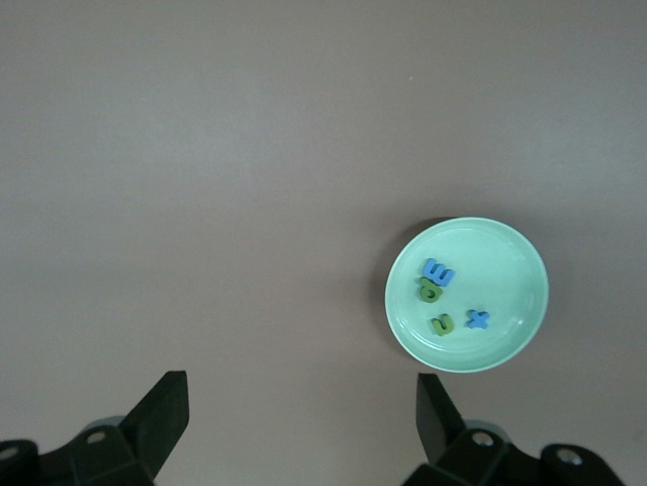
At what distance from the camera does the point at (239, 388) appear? About 54.7cm
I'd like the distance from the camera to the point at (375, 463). About 56.1cm
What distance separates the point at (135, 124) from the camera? About 48.6cm
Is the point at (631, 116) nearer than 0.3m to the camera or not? No
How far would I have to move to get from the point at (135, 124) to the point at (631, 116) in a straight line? About 60.3cm
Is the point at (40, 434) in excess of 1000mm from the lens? No
